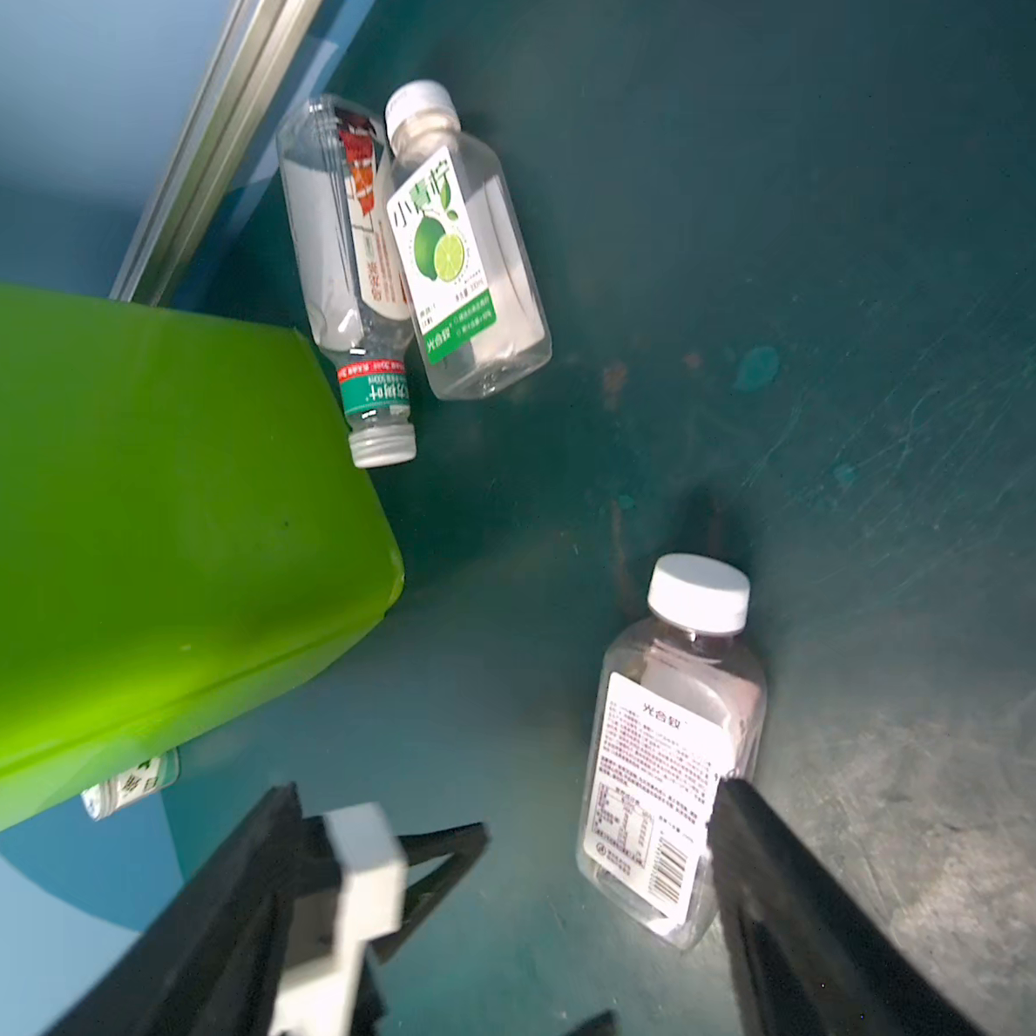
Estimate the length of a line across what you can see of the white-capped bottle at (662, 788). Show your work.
Physical span ≈ 16.3 cm
Endpoints: (636, 919), (710, 560)
Apparent span = sqrt((710 - 636)^2 + (919 - 560)^2) = 367 px
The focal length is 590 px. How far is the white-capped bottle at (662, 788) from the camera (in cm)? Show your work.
Distance = focal length * physical span / apparent span = 590 * 16.3 / 367 = 26.2 cm
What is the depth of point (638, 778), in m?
0.266
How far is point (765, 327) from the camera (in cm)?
25.0
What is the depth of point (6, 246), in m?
0.446
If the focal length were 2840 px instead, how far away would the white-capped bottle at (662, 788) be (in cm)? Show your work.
Distance = focal length * physical span / apparent span = 2840 * 16.3 / 367 = 126.1 cm
